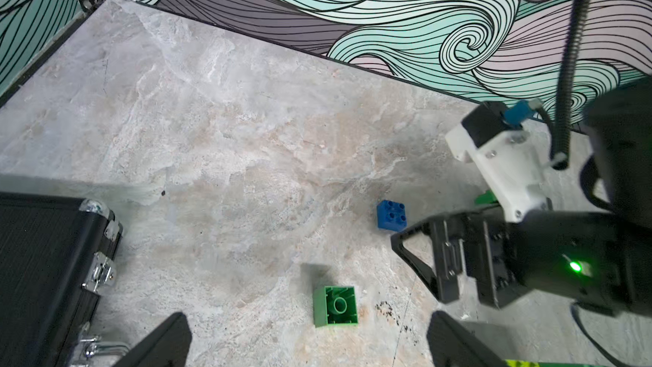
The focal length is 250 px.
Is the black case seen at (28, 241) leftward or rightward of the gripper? Left.
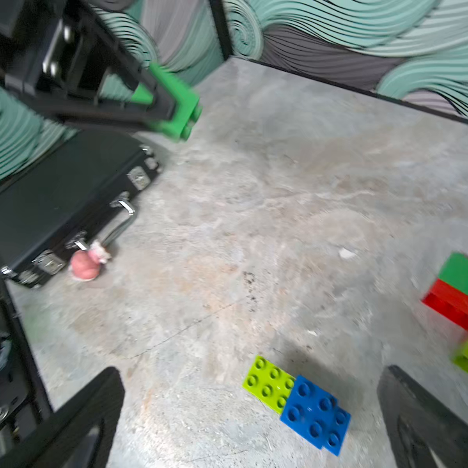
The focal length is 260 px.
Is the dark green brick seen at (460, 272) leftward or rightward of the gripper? Right.
